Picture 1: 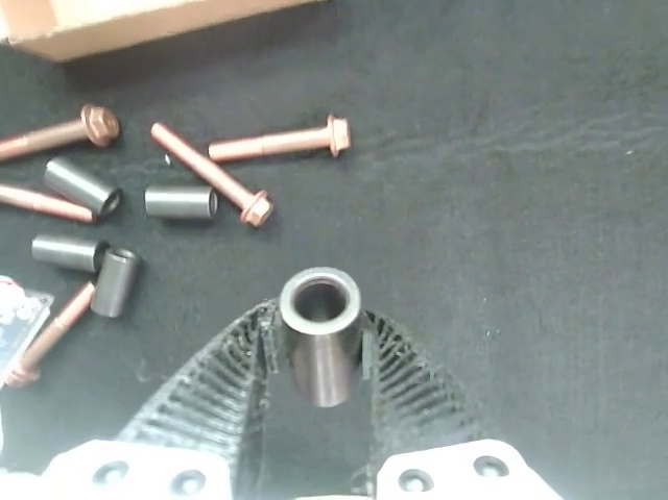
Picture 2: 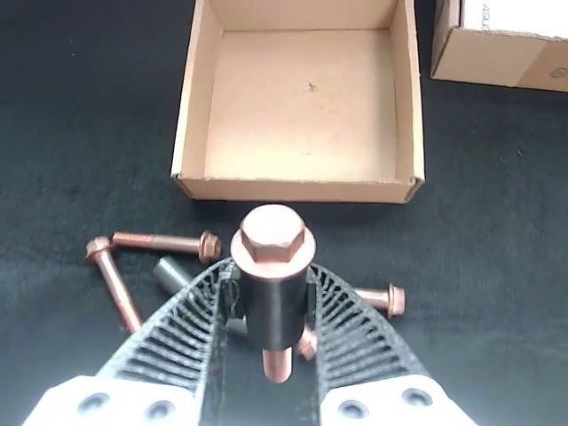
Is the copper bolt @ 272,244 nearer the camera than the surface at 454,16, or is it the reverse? The copper bolt @ 272,244
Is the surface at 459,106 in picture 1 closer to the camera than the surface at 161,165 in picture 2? Yes
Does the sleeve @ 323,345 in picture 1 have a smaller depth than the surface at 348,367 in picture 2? No
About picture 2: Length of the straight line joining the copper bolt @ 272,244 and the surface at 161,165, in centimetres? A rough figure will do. 23 centimetres
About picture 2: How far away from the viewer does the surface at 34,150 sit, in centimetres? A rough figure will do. 32 centimetres
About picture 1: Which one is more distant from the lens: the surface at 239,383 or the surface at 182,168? The surface at 182,168
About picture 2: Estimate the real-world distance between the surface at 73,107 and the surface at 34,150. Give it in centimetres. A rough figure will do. 5 centimetres
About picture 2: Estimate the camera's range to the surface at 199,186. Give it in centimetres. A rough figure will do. 27 centimetres
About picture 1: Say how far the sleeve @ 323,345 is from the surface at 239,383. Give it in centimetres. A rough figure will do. 2 centimetres
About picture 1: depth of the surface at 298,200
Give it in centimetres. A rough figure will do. 27 centimetres
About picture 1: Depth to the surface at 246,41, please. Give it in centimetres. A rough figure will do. 26 centimetres
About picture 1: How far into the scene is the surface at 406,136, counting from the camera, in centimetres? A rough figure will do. 26 centimetres
